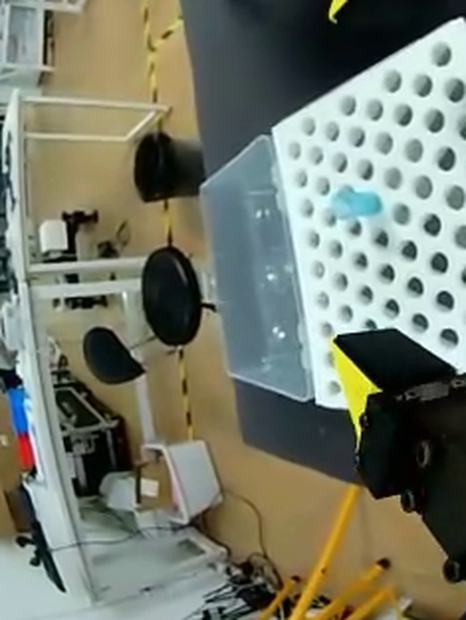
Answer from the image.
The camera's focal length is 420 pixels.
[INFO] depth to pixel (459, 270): 0.122 meters
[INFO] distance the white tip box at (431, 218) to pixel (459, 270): 0.022 meters
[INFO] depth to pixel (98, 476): 2.695 meters
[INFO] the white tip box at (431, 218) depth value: 0.132 meters
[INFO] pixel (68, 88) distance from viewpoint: 3.107 meters
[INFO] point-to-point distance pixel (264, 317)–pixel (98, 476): 2.842 meters
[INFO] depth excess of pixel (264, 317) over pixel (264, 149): 0.075 meters
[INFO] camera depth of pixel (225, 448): 1.850 meters
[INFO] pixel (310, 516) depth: 1.474 meters
